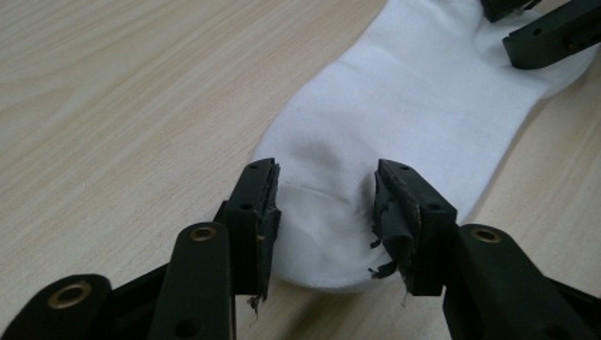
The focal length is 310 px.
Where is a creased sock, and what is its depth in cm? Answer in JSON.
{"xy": [417, 91], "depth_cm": 13.7}
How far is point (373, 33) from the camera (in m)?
0.16
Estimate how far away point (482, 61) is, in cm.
15.0
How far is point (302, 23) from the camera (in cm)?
16.6
